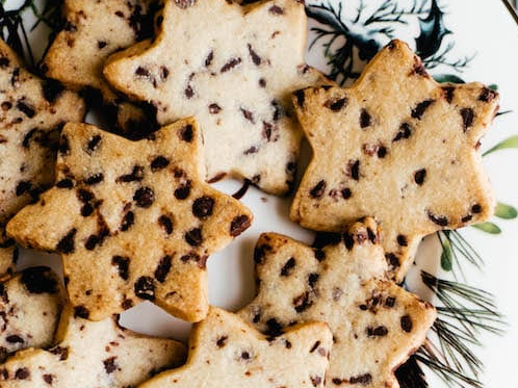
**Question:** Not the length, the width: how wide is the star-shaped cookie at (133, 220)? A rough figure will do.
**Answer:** 65 millimeters

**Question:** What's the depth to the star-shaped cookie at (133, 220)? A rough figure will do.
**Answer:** 455 millimeters

